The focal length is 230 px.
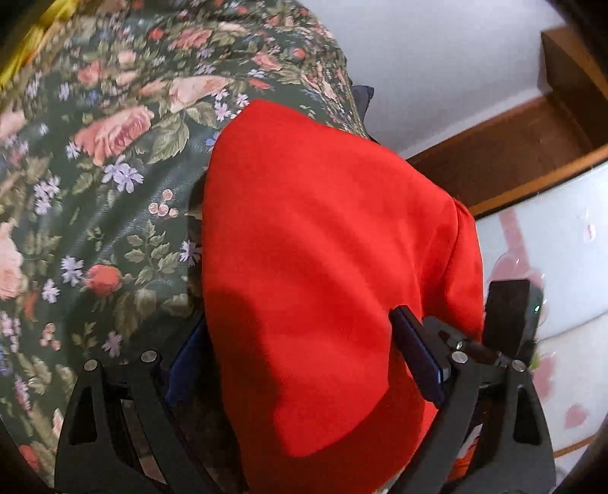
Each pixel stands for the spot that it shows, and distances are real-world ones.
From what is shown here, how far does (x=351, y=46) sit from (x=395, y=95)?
54.6cm

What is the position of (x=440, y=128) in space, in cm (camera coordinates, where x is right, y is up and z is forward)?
(125.2, 107.2, 168.3)

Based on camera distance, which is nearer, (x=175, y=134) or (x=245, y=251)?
(x=245, y=251)

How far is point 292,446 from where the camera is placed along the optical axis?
0.07 m

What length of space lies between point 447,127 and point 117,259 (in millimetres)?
2373

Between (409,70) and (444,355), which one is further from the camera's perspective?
(409,70)

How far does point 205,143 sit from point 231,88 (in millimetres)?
69

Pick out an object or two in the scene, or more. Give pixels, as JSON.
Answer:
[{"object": "floral bedspread", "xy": [95, 171]}]

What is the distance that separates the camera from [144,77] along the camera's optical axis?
0.623ft

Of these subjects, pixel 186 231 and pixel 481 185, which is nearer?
pixel 186 231

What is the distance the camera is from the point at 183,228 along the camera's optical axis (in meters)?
0.13

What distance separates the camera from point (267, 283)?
92mm

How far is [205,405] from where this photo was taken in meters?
0.10

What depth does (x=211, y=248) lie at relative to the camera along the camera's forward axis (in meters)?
0.10

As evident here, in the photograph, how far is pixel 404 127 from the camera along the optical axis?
5.662 ft

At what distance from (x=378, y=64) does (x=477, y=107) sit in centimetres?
105.5

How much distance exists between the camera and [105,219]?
0.325 feet

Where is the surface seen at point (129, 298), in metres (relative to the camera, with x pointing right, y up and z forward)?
(-0.094, -0.029, 0.097)
